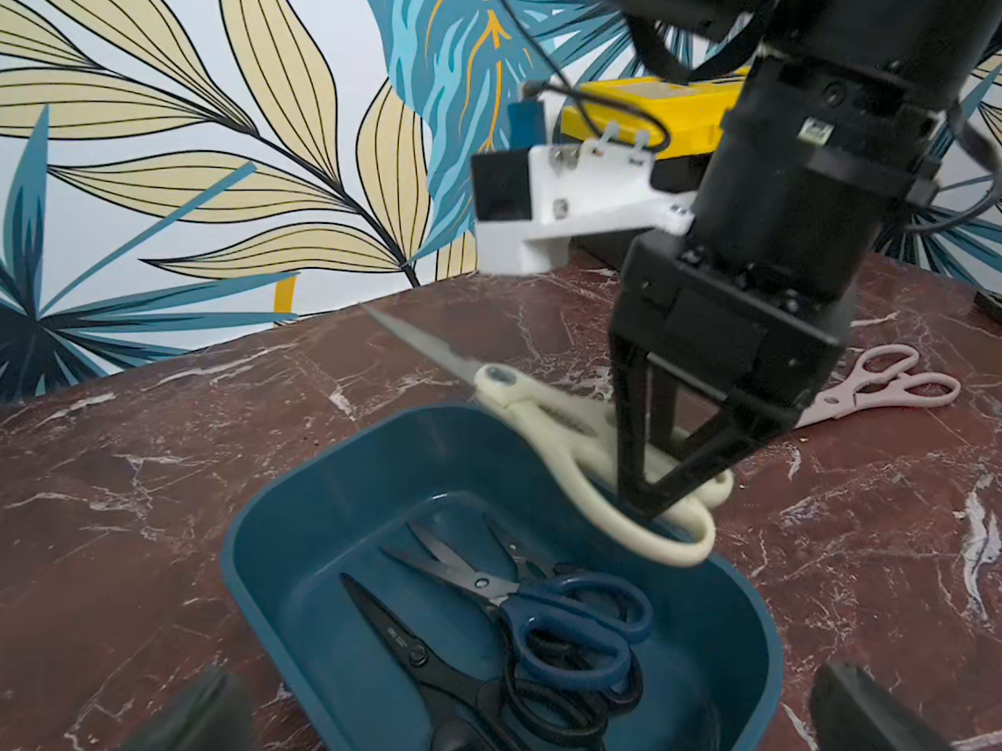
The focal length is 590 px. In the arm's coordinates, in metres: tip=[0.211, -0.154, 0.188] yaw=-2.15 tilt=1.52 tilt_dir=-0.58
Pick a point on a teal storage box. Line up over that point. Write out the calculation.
Teal storage box: pixel (316, 506)
Spot straight below the gripper: below the image
Error right in the image ≈ -0.120 m
Error up in the image ≈ 0.194 m
Image right, in the arm's axes = (cos(yaw), sin(yaw)) = (cos(-2.15), sin(-2.15)) = (-0.547, -0.837)
Image up, in the arm's axes = (-sin(yaw), cos(yaw)) = (0.837, -0.547)
Move = error right · image right + error up · image up = -0.120 · (-0.547, -0.837) + 0.194 · (0.837, -0.547) = (0.228, -0.006) m
New position = tip + move = (0.211, -0.154) + (0.228, -0.006) = (0.439, -0.160) m
Length of the move = √(0.228² + (-0.006)²) = 0.228 m
Lined up before moving (within 0.02 m)? 0.228 ≥ 0.02, so no
